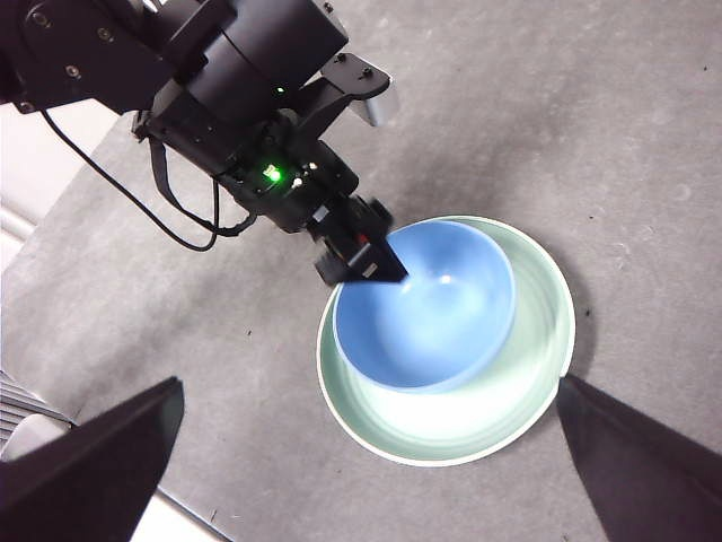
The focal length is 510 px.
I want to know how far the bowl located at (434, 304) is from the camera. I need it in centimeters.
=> 41.1 cm or so.
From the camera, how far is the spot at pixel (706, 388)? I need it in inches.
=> It's about 12.4 in away.
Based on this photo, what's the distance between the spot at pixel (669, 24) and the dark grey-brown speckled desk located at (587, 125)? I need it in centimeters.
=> Roughly 12.9 cm in a straight line.
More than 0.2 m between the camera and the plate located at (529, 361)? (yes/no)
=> Yes
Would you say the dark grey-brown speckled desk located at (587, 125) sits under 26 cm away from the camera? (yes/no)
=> No
